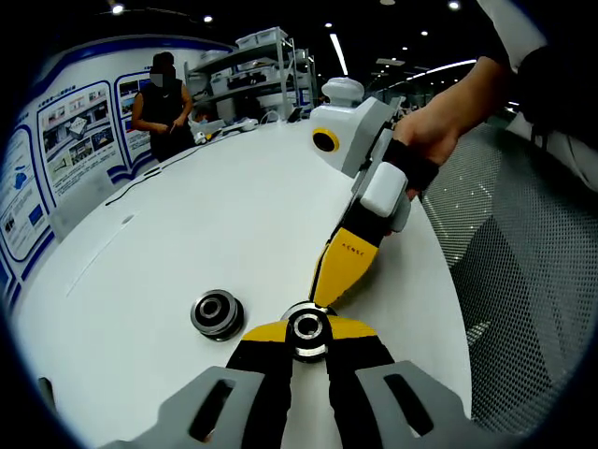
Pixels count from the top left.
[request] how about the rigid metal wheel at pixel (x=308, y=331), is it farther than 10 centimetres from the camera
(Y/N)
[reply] Y.
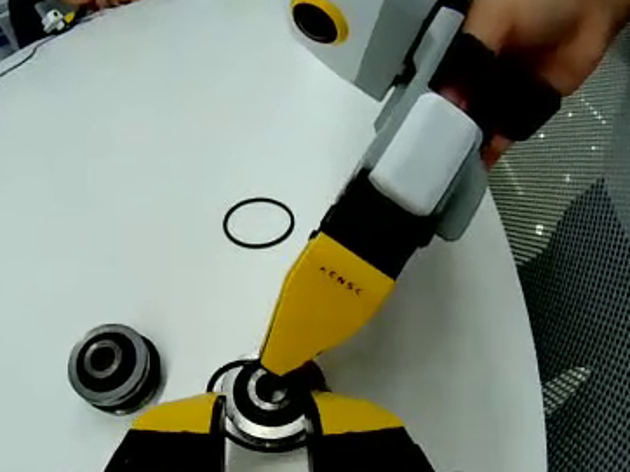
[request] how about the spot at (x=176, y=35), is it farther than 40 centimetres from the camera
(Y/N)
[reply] Y.
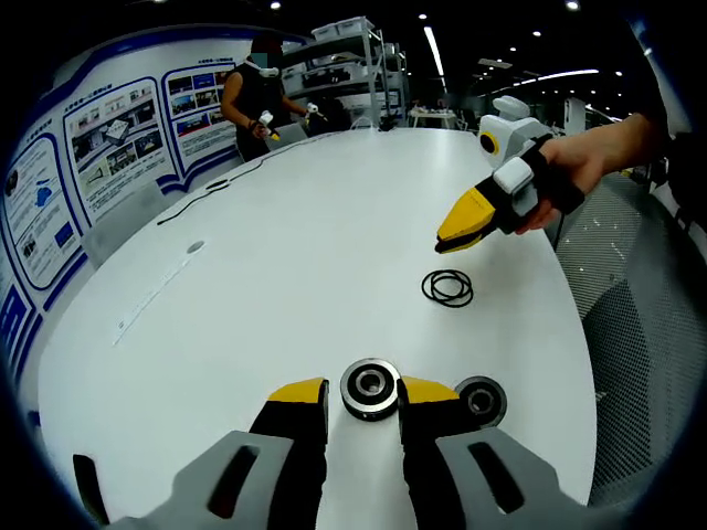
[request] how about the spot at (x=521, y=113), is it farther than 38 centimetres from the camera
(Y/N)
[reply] N.
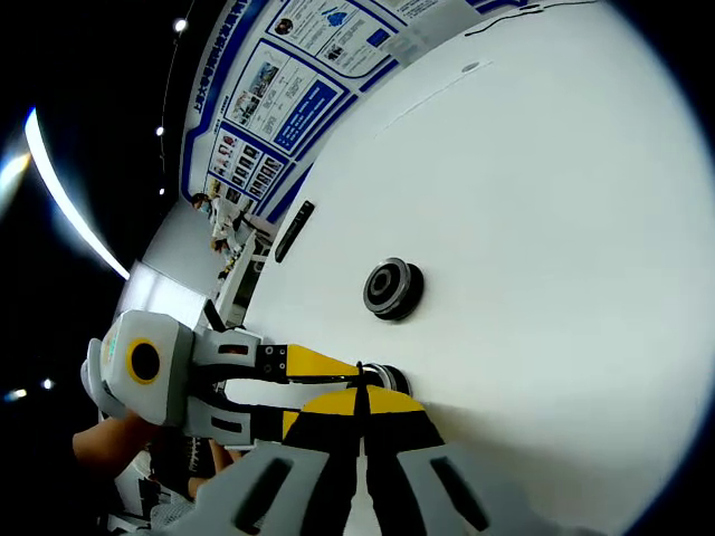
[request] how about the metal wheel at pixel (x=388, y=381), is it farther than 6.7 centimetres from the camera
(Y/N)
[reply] Y.
